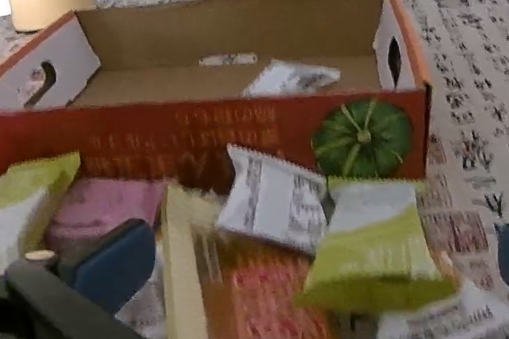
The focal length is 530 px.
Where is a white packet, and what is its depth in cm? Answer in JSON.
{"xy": [274, 197], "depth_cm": 25.8}
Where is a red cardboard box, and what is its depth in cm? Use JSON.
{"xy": [127, 89], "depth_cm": 48.0}
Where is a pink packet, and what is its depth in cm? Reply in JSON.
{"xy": [96, 204], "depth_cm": 28.0}
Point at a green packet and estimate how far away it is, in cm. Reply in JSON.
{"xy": [372, 259], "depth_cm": 18.9}
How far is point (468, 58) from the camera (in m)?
0.49
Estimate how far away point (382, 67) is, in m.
0.45
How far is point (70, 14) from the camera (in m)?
0.49
